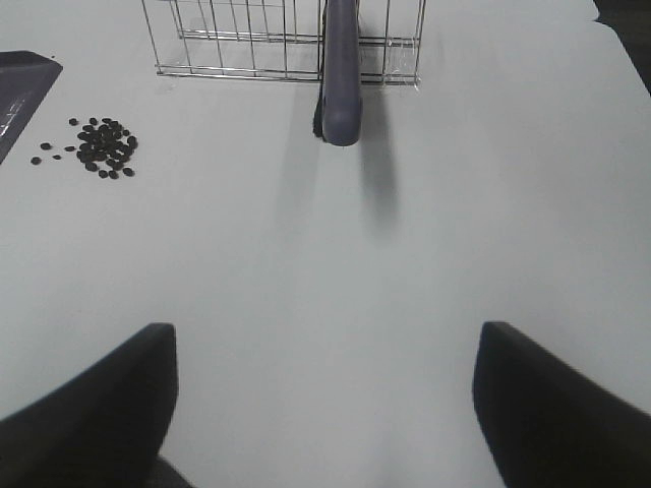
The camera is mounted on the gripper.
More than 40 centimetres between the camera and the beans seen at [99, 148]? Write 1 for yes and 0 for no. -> 1
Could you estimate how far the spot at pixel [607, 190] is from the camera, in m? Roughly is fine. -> Approximately 0.48 metres
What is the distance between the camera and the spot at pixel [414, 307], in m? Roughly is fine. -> Approximately 0.40 metres
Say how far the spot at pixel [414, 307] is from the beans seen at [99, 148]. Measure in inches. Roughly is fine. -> Approximately 14 inches
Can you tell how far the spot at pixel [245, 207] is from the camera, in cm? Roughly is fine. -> Approximately 46 centimetres
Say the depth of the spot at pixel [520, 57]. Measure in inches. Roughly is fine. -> Approximately 24 inches
